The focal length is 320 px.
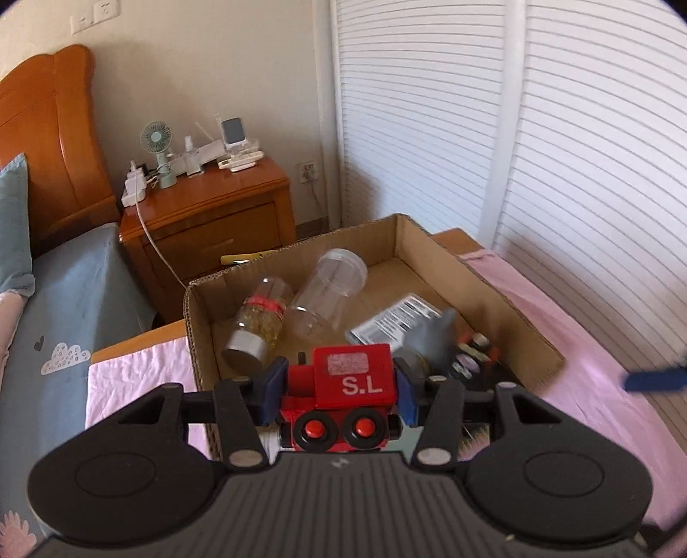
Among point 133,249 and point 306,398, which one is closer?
point 306,398

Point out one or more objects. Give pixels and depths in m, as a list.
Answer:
- red toy train (343, 386): 0.123 m

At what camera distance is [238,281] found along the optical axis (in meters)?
0.311

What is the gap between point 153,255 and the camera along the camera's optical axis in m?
0.722

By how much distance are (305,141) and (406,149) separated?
48.4 centimetres

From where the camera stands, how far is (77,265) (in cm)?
59.7

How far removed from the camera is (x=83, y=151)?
0.617m

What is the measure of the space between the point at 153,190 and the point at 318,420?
0.949 metres

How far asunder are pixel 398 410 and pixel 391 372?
1.6 cm

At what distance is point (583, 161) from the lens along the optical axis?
0.364m

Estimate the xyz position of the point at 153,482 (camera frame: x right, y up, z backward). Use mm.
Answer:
(-36, -38, -46)

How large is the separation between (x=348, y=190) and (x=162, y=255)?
79.3cm

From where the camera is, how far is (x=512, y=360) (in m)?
0.248

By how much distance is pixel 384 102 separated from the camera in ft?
2.712

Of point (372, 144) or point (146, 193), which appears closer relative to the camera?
point (146, 193)

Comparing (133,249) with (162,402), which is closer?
(162,402)

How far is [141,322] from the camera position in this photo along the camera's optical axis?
69.8 cm

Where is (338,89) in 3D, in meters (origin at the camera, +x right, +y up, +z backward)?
(-0.005, 0.732, -1.020)
